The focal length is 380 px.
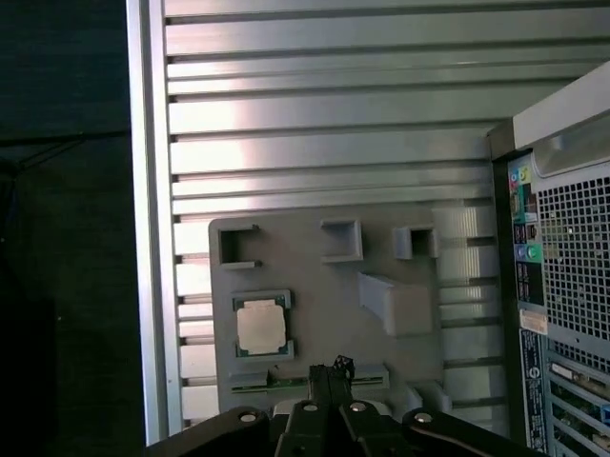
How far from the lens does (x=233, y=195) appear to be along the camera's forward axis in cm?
37.4

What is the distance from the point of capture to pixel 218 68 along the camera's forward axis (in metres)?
0.376

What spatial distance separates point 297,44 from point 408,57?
0.369ft

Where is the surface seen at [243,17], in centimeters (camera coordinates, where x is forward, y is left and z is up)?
(37.8, 6.1, 21.9)

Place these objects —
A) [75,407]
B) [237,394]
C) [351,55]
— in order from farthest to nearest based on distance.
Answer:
[75,407] > [351,55] > [237,394]

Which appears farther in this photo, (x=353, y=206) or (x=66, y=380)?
(x=66, y=380)

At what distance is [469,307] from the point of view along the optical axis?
1.224ft

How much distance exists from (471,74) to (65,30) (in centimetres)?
137.7

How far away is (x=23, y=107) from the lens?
122.6 centimetres

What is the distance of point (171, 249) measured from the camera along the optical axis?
14.54 inches

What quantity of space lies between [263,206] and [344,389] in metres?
0.251

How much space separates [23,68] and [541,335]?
62.26 inches

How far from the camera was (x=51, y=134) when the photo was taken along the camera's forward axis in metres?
1.222

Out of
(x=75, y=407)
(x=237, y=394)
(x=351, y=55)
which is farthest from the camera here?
(x=75, y=407)

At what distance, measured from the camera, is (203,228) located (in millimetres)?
371

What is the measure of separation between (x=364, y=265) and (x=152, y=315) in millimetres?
212

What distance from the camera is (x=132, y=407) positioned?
1185mm

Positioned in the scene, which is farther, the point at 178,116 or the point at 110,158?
the point at 110,158

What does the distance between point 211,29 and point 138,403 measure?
1.180m

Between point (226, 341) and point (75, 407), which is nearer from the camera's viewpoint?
point (226, 341)

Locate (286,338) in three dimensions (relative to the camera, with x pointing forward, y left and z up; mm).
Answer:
(354, 16, -98)

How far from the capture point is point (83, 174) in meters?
1.215

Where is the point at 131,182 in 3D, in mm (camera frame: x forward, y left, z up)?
(1212, 557, 166)
